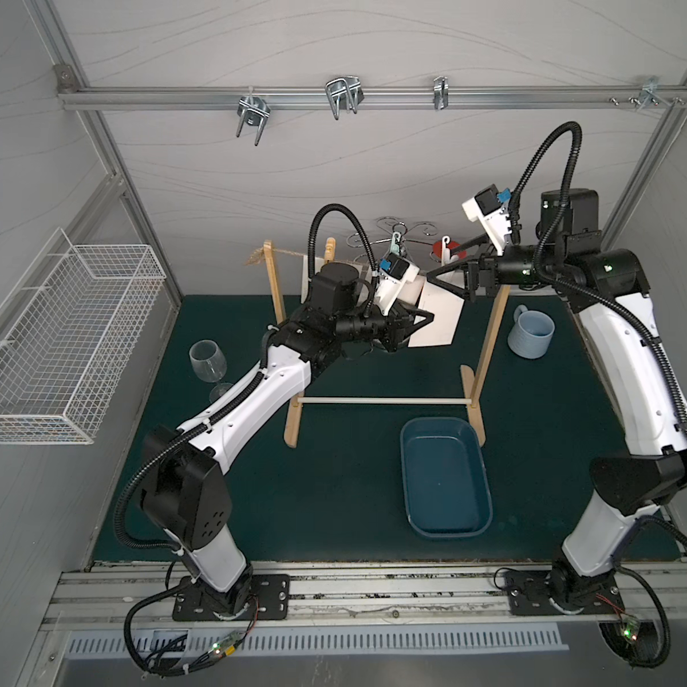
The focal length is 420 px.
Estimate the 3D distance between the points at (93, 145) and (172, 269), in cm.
36.3
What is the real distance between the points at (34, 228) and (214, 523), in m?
0.63
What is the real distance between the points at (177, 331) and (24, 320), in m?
0.51
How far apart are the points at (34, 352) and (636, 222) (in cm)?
128.7
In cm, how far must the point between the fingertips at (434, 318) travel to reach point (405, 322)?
9.8
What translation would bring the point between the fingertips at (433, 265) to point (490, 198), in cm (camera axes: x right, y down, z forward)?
6.2, -7.5, -10.1
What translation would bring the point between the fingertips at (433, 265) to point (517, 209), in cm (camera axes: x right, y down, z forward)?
10.2, -6.3, -9.0
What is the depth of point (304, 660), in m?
0.69
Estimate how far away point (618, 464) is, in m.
0.49
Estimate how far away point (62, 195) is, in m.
0.80
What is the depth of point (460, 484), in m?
0.88
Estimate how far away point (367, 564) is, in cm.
79.7
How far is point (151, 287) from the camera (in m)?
0.78
